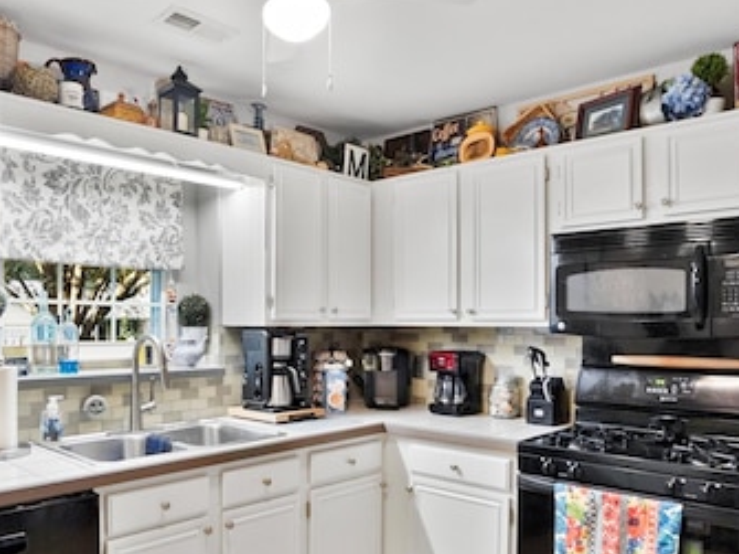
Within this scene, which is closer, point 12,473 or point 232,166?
point 12,473

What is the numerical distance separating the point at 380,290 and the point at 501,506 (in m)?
1.31

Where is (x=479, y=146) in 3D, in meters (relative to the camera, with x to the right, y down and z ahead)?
(0.52, -0.64, 3.38)

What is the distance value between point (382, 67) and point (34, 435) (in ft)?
6.98

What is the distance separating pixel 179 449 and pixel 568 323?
1.74 meters

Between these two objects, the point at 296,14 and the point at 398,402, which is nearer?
the point at 296,14

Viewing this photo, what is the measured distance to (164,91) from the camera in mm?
2712

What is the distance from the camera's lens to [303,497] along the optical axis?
104 inches

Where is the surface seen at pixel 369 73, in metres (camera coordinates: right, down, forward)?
(-0.02, -0.90, 3.01)

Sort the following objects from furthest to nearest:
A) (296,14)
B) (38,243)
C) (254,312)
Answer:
(254,312) → (38,243) → (296,14)

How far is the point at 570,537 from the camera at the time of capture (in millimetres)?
2487

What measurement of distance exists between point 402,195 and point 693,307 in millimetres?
1465

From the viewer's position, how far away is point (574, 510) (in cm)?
248

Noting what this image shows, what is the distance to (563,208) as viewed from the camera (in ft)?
9.97

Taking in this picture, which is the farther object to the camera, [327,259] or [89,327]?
[327,259]

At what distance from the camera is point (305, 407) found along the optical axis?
3.11 m

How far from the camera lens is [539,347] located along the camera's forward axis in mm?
3320

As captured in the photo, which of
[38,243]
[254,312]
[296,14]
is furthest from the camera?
[254,312]

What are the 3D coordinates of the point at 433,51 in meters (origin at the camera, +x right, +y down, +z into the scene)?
(0.24, -0.92, 2.81)

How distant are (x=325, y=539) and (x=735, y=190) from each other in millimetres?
2101

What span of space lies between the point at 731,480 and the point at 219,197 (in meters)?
2.35

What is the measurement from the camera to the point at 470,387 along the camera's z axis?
3.40m

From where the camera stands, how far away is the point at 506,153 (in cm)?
329
